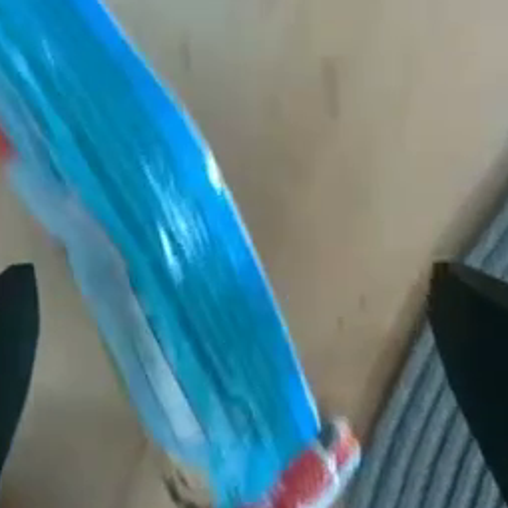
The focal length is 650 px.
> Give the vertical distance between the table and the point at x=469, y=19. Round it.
Roughly 0 centimeters.
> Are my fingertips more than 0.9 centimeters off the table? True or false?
True.
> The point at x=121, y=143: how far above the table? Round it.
Roughly 2 centimeters.
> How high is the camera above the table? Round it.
Roughly 13 centimeters.
